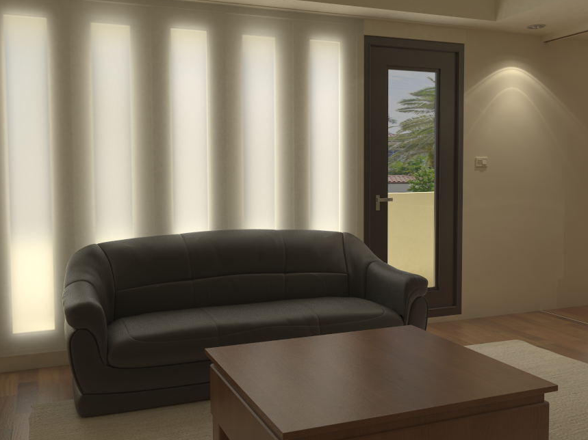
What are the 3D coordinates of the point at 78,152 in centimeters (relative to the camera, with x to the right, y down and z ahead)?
(-149, -47, 416)

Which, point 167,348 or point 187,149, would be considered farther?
point 187,149

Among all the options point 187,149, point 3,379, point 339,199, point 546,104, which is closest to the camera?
point 3,379

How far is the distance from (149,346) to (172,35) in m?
2.25

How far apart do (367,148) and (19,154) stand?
2.66m

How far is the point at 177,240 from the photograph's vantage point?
4.16 metres

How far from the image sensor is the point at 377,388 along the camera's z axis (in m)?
2.44

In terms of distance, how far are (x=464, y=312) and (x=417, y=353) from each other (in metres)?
2.83

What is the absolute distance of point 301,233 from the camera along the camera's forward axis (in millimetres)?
4534

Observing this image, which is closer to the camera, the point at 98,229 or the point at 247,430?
the point at 247,430

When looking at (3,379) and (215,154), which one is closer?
(3,379)

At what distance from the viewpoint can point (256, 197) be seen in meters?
4.68

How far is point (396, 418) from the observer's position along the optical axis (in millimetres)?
2189

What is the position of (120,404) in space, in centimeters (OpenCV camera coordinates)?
(-96, 103, 337)

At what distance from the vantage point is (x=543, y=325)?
17.5 ft

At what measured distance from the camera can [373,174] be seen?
511 cm

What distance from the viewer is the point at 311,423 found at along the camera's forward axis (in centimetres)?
210

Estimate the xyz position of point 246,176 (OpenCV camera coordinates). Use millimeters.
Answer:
(-367, -334, 4638)

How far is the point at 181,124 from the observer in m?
4.42

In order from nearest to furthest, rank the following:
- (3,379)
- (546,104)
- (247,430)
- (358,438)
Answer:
(358,438), (247,430), (3,379), (546,104)

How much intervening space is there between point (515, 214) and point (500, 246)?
0.34 metres

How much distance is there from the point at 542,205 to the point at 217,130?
3252mm

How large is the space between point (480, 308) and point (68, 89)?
3.97 m
